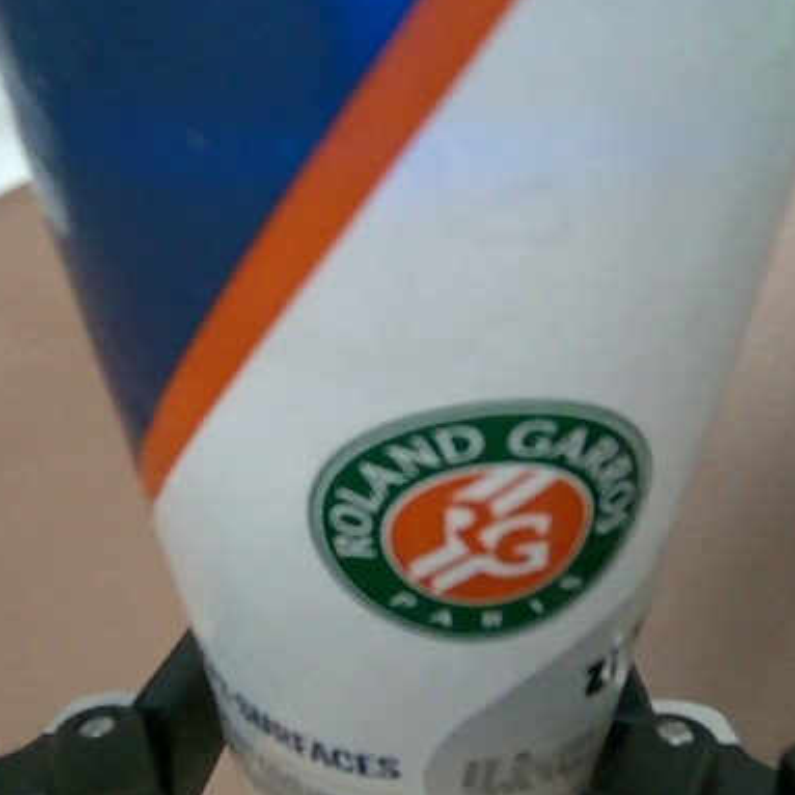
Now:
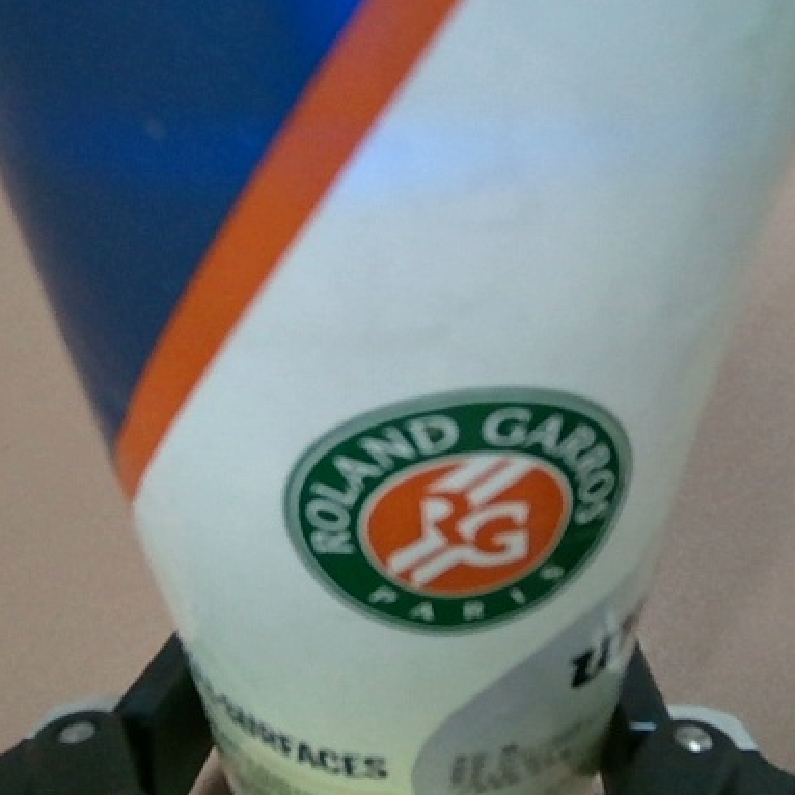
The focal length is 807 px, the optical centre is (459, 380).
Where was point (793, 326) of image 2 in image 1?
[794, 454]
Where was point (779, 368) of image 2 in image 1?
[783, 498]
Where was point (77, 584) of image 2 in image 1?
hidden
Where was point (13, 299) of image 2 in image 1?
[106, 472]
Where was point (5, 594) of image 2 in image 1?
hidden
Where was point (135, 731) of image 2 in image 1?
on the gripper
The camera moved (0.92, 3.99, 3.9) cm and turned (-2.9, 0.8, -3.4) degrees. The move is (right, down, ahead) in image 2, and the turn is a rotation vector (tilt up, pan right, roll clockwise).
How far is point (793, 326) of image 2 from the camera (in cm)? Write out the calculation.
Same point in image 1: (794, 454)
Lens distortion: small
With the camera's turn undone = (794, 454) rotated by (2.9, -0.8, 3.4) degrees = (776, 432)
Shift in y = 432 - 326 = 106 px
Pixels from centre = 432 - 380 = 52 px
Depth = (focal length * move down - pixels from centre * move ahead) / shift = (807 * 3.99 - 52 * 3.9) / 106 = (3219.93 - 202.8) / 106 = 3017.13 / 106 = 28.5 cm
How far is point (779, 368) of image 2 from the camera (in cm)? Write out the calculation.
Same point in image 1: (783, 498)
Lens distortion: small
With the camera's turn undone = (783, 498) rotated by (2.9, -0.8, 3.4) degrees = (762, 474)
Shift in y = 474 - 368 = 106 px
Pixels from centre = 474 - 380 = 94 px
Depth = (focal length * move down - pixels from centre * move ahead) / shift = (807 * 3.99 - 94 * 3.9) / 106 = (3219.93 - 366.6) / 106 = 2853.33 / 106 = 26.9 cm
